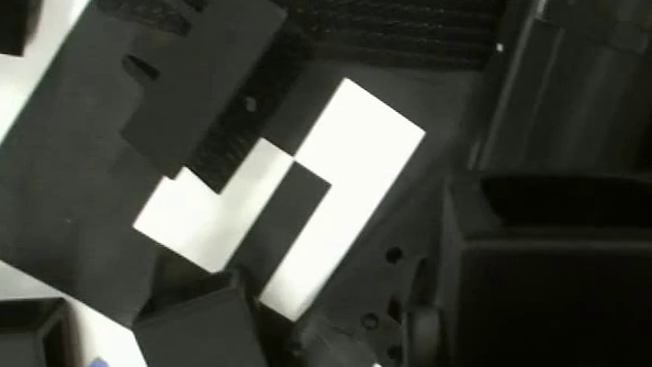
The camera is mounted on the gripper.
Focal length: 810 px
What's the depth to the held block at (x=598, y=317)? Roughly 0.120 m from the viewpoint.
What's the depth to the spot at pixel (x=482, y=113)? Roughly 0.336 m from the viewpoint.
What's the depth to the spot at pixel (x=542, y=53)? Roughly 0.316 m from the viewpoint.
What's the depth to the spot at pixel (x=152, y=363)? Roughly 0.321 m from the viewpoint.
What's the depth to the spot at pixel (x=250, y=301)? Roughly 0.332 m from the viewpoint.
